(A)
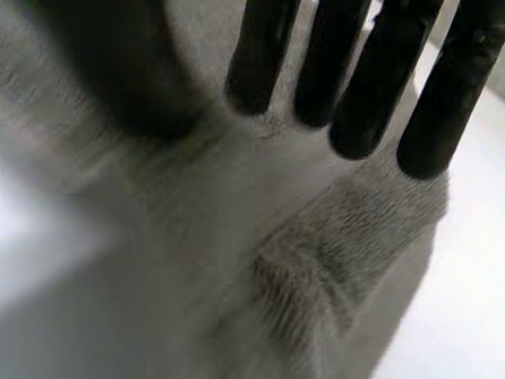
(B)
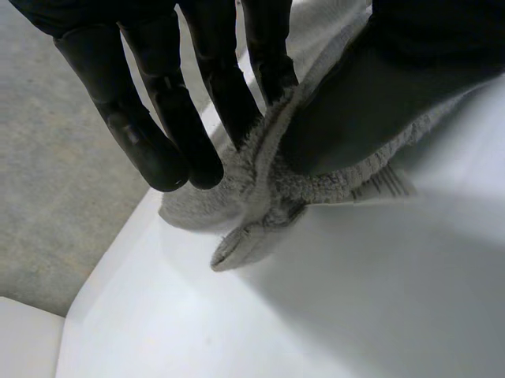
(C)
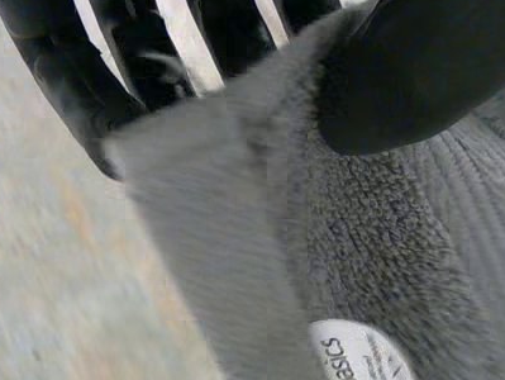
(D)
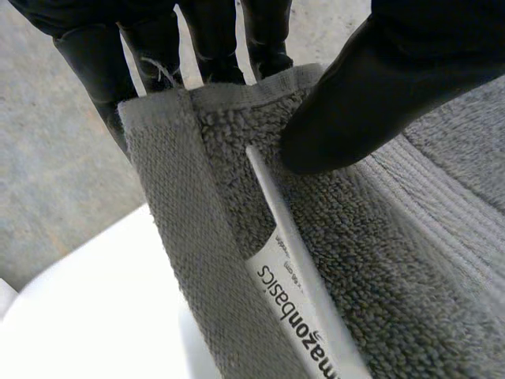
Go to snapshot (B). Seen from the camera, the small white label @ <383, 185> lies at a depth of six inches.
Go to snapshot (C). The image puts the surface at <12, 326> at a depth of twenty-one inches.
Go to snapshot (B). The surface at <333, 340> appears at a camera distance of five inches.
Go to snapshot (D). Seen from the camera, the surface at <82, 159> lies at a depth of twenty inches.
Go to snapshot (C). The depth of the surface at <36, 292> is twenty-two inches.
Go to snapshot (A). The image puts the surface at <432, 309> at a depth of nine inches.
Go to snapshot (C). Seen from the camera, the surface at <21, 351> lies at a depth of twenty-one inches.
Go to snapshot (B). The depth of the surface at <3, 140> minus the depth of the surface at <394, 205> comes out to thirteen inches.
